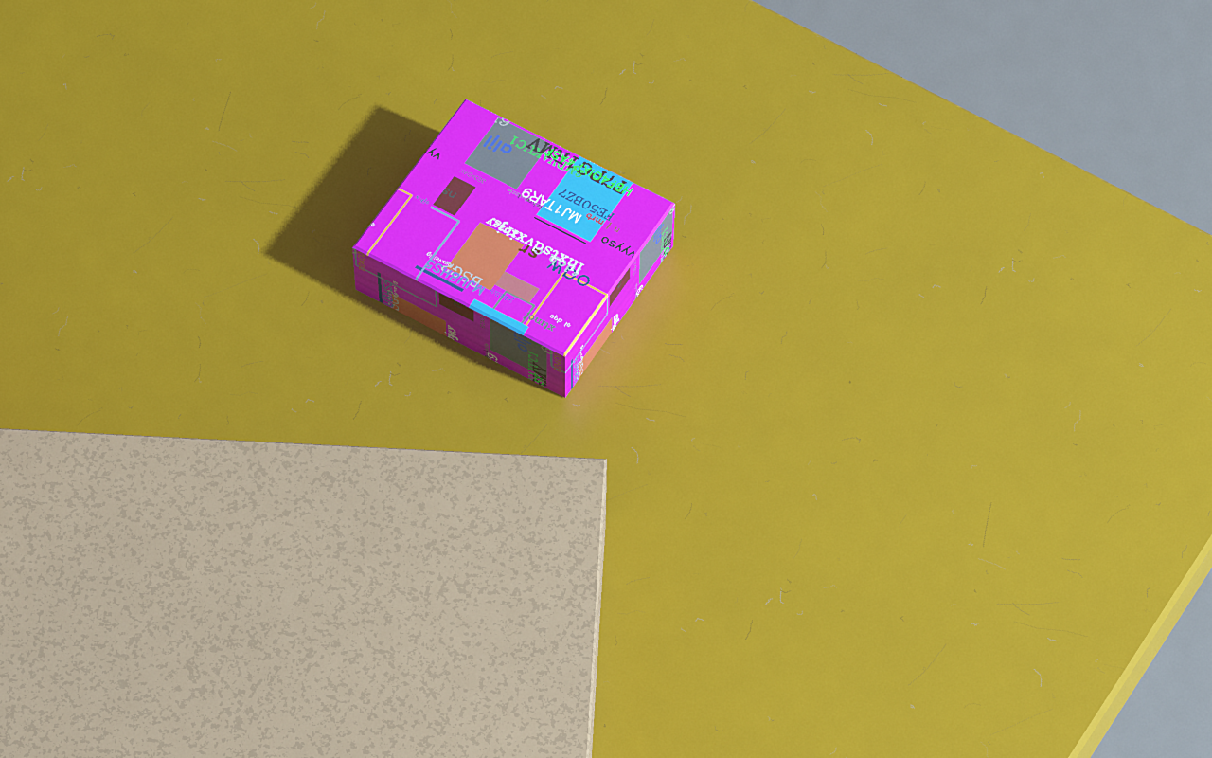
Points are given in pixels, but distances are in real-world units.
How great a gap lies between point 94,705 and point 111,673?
0.041 feet

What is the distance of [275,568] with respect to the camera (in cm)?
133.0

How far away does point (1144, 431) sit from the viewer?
1.415 m

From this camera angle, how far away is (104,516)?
134.0 centimetres

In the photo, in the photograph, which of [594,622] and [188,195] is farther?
[188,195]

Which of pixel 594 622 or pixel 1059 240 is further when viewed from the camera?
pixel 1059 240

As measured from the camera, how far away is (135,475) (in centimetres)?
134.8

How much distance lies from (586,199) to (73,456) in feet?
0.676

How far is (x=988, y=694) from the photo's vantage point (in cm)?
136.0

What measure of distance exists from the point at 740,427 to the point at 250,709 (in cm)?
21.4

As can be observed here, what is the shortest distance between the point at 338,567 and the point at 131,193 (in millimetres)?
201

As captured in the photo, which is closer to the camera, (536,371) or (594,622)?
(594,622)

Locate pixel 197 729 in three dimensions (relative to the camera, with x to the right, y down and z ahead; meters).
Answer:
(-0.130, 0.111, 1.299)

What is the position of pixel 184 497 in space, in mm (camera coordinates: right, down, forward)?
(-139, 39, 1344)

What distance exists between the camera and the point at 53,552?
133.2 centimetres

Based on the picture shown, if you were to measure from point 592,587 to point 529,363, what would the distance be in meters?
0.115

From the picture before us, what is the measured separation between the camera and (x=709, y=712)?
1355 mm

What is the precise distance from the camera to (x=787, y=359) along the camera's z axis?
1428mm

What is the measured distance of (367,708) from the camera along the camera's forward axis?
1304 millimetres

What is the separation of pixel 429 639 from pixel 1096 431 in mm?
255

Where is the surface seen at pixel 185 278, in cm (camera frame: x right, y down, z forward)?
(-14.9, -3.6, 144.4)
